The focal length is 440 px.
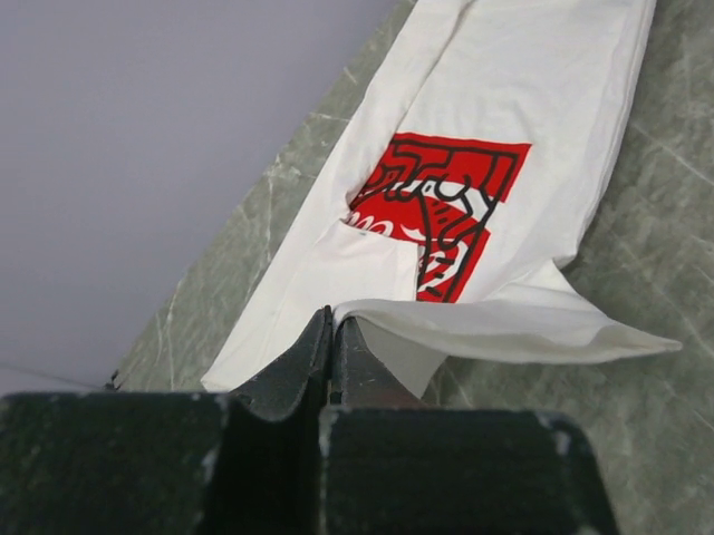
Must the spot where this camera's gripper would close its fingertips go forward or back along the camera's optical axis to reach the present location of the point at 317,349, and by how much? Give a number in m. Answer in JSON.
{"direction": "back", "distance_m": 0.044}

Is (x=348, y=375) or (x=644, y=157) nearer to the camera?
(x=348, y=375)

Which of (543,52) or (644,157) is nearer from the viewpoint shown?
(644,157)

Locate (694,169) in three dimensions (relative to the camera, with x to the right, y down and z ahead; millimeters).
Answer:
(277, -82, 352)

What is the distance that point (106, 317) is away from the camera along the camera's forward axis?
0.700m

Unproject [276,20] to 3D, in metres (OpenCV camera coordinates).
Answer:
(-0.113, -0.358, 0.620)

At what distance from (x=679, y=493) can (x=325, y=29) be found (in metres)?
0.691

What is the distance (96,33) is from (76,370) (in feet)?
1.690

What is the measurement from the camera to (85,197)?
598 mm

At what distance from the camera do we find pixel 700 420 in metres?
0.290

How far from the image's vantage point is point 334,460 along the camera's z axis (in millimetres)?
31

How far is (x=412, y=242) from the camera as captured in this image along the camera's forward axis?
1.553 ft

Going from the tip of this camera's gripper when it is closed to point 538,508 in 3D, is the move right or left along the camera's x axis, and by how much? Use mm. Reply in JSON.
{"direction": "right", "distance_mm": 18}

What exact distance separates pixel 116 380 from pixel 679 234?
801 millimetres

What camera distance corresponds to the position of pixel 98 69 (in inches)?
21.00

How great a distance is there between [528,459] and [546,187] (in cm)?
43.5

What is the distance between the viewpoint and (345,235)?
519 mm

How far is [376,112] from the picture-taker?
0.598 m

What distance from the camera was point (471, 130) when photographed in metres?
0.501

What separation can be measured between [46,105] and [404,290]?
48.4cm

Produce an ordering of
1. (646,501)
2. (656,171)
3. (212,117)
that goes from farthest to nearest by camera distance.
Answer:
(212,117) → (656,171) → (646,501)

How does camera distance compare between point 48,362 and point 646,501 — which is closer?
point 646,501

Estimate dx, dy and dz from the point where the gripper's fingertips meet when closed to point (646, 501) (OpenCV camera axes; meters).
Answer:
(0.201, 0.137, 0.140)

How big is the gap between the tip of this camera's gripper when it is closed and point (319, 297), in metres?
0.378

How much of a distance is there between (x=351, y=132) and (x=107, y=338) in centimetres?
51.9

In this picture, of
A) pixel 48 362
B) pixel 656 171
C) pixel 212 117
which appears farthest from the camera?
pixel 48 362

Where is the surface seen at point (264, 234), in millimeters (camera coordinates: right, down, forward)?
(-133, -53, 644)
